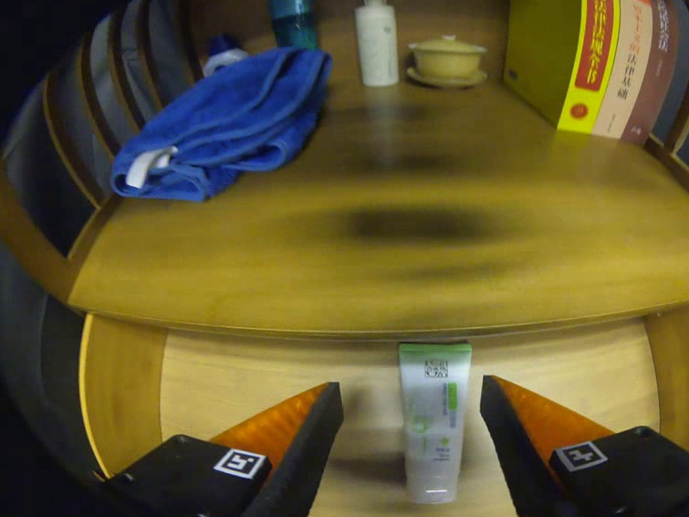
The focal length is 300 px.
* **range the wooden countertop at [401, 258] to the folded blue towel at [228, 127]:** 16 centimeters
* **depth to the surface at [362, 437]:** 19 centimeters
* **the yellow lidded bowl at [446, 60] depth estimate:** 23 centimeters
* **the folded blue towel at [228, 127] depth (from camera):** 18 centimeters
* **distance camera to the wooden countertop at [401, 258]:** 13 centimeters
